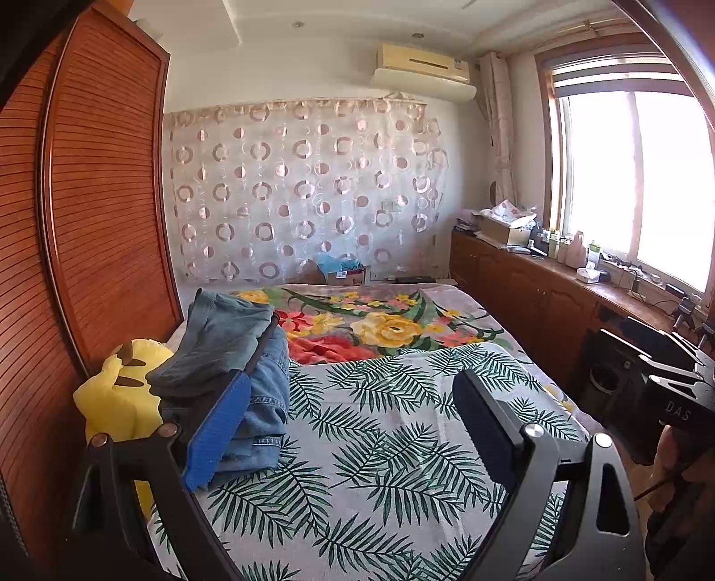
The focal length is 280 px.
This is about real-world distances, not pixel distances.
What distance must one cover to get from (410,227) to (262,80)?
1709mm

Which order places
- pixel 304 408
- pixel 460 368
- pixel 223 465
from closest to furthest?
pixel 223 465
pixel 304 408
pixel 460 368

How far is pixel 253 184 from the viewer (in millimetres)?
1840

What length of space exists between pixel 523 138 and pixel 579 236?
0.96 metres

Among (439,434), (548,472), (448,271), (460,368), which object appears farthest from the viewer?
(448,271)

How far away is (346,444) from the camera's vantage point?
0.35m

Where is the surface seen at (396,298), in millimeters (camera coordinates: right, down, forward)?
(243, -18, 1448)

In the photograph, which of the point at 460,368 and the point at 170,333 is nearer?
the point at 460,368

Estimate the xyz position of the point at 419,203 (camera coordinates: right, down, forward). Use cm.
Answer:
(55.6, -79.5, 207.6)

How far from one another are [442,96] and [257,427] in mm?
2499

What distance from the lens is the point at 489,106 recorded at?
164.1cm

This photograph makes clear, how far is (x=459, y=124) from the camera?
6.180 ft

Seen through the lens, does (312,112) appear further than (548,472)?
Yes

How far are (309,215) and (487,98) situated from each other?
1.83m

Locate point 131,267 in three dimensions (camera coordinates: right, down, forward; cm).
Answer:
(-81.8, -13.1, 78.9)

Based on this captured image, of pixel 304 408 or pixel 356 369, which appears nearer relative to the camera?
pixel 304 408

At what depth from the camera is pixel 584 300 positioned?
102.8 centimetres

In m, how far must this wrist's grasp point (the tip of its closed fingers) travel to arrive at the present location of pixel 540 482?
0.10

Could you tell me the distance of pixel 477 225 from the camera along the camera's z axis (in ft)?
6.48

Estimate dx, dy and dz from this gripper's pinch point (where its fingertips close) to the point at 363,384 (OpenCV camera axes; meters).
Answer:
(0.024, 0.107, 0.337)

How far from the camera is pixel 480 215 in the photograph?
1.86 m

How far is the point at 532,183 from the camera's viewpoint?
5.366ft

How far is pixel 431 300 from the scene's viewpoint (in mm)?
1429

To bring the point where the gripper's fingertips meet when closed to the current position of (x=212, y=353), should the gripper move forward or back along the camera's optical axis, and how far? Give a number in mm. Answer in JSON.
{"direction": "forward", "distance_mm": 173}

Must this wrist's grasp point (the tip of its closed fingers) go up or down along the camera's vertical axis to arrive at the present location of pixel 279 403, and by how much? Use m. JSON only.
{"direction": "down", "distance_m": 0.085}

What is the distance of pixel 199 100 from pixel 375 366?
7.579 feet

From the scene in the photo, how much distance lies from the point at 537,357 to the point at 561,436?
4.314ft
